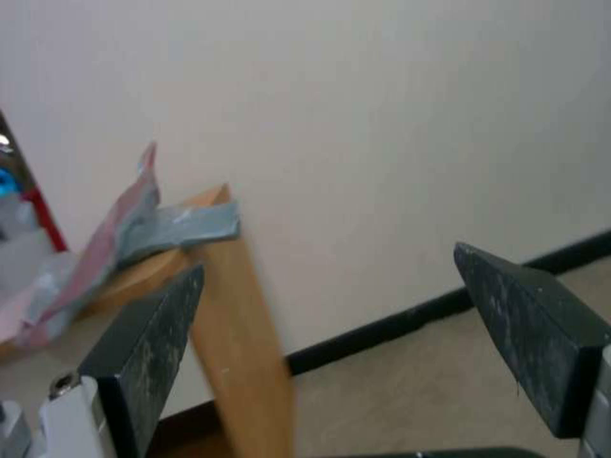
> Which has the larger depth value, the spot at pixel [384, 88] or the spot at pixel [408, 261]?
The spot at pixel [408, 261] lies farther out.
> how about the spot at pixel [280, 114], is it farther than 310 millimetres from the camera
Write 1 for yes and 0 for no.
1
> Camera-to-spot at pixel [345, 151] range?
719 millimetres, roughly.
> What's the length of the vector from the spot at pixel [476, 93] to the spot at pixel [335, 231]?
My estimate is 396 millimetres.
> Checking: how far is the spot at pixel [441, 171] from my camera right now?
Roughly 743 millimetres from the viewpoint.
